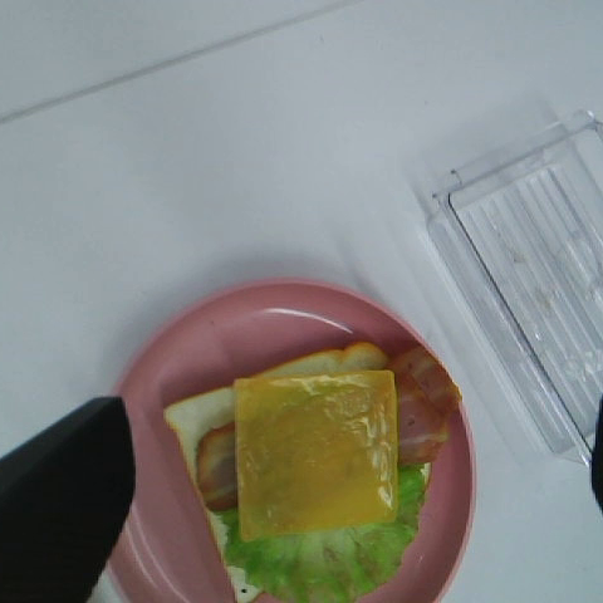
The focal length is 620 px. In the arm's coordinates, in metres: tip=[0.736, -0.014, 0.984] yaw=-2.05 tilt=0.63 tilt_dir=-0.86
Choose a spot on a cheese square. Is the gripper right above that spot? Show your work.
Cheese square: at (315, 434)
Going straight down, the gripper lands at: (241, 416)
Offset right in the image ≈ 0.039 m
Offset up in the image ≈ -0.009 m
Image right, in the arm's axes = (cos(yaw), sin(yaw)) = (cos(-2.05), sin(-2.05)) = (-0.461, -0.887)
Image up, in the arm's axes = (-sin(yaw), cos(yaw)) = (0.887, -0.461)
Move = offset right × image right + offset up × image up = 0.039 × (-0.461, -0.887) + (-0.009) × (0.887, -0.461) = (-0.026, -0.030) m
Goal = tip + move = (0.736, -0.014) + (-0.026, -0.030) = (0.710, -0.044) m
Distance to move = √((-0.026)² + (-0.030)²) = 0.040 m
Lined up (within 0.02 m)? 0.040 ≥ 0.02, so no
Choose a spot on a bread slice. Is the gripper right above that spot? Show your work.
Bread slice: at (195, 415)
Going straight down, the gripper lands at: (241, 416)
Offset right in the image ≈ -0.024 m
Offset up in the image ≈ 0.000 m
Image right, in the arm's axes = (cos(yaw), sin(yaw)) = (cos(-2.05), sin(-2.05)) = (-0.461, -0.887)
Image up, in the arm's axes = (-sin(yaw), cos(yaw)) = (0.887, -0.461)
Move = offset right × image right + offset up × image up = -0.024 × (-0.461, -0.887) + 0.000 × (0.887, -0.461) = (0.011, 0.021) m
Goal = tip + move = (0.736, -0.014) + (0.011, 0.021) = (0.747, 0.007) m
Distance to move = √(0.011² + 0.021²) = 0.024 m
Lined up (within 0.02 m)? 0.024 ≥ 0.02, so no
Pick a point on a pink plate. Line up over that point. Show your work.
Pink plate: at (251, 327)
Going straight down, the gripper lands at: (241, 416)
Offset right in the image ≈ 0.005 m
Offset up in the image ≈ 0.050 m
Image right, in the arm's axes = (cos(yaw), sin(yaw)) = (cos(-2.05), sin(-2.05)) = (-0.461, -0.887)
Image up, in the arm's axes = (-sin(yaw), cos(yaw)) = (0.887, -0.461)
Move = offset right × image right + offset up × image up = 0.005 × (-0.461, -0.887) + 0.050 × (0.887, -0.461) = (0.042, -0.027) m
Goal = tip + move = (0.736, -0.014) + (0.042, -0.027) = (0.778, -0.041) m
Distance to move = √(0.042² + (-0.027)²) = 0.050 m
Lined up before the move (within 0.02 m)? 0.050 ≥ 0.02, so no
